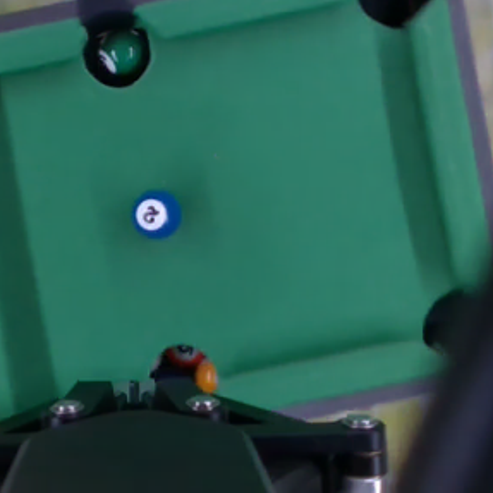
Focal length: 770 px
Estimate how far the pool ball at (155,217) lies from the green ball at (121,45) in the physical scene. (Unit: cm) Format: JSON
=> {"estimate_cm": 9.3}
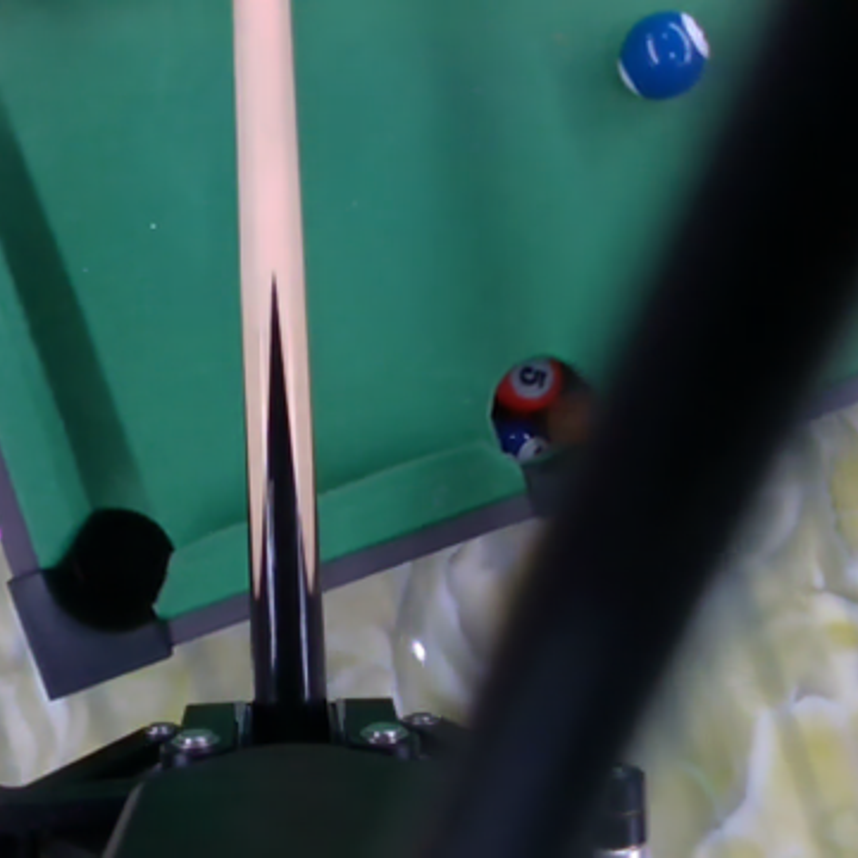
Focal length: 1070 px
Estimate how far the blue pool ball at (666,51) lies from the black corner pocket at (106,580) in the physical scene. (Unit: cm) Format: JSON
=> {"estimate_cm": 23.2}
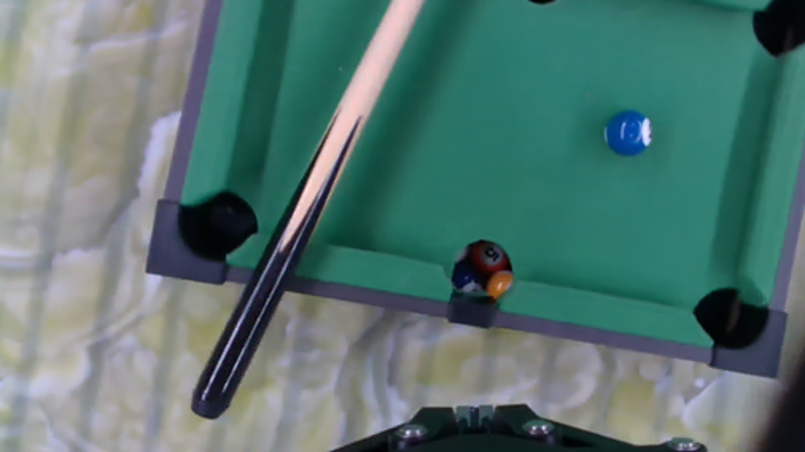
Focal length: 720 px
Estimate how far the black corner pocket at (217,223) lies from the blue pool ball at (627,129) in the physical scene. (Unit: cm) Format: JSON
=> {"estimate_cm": 23.0}
